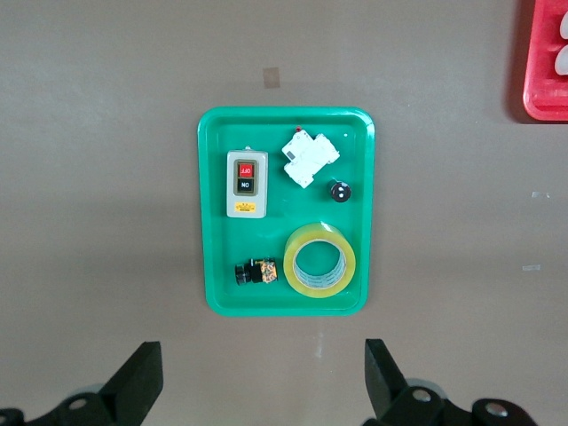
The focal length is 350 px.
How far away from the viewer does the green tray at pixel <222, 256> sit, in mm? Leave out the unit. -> 567
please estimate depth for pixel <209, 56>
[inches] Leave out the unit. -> 19.9
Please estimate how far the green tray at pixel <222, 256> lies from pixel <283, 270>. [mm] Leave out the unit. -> 104
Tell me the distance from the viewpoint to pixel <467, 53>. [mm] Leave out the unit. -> 510
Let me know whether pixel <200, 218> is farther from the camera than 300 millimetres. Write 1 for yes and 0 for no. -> 1
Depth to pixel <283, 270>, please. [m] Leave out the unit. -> 0.579
